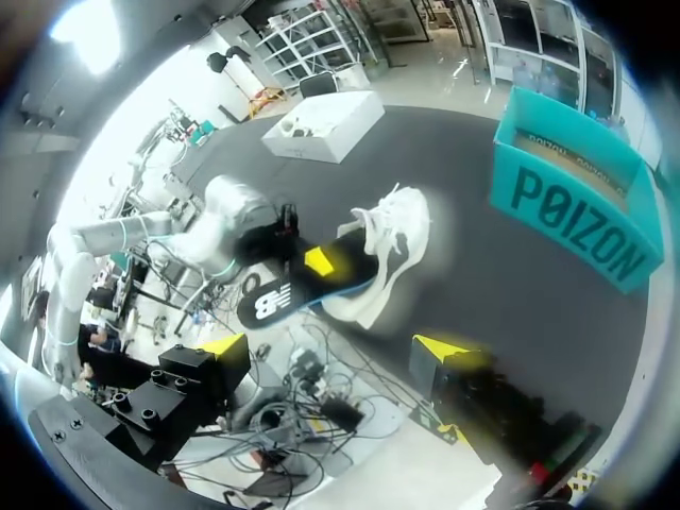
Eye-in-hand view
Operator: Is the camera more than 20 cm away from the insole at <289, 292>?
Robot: Yes.
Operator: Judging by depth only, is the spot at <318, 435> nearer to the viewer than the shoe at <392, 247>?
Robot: No.
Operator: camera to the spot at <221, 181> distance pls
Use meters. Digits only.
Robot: 0.438
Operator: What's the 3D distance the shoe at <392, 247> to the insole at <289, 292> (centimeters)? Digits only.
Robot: 18.1
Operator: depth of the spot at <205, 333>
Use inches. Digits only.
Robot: 67.9
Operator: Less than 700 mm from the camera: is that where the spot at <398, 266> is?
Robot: Yes.
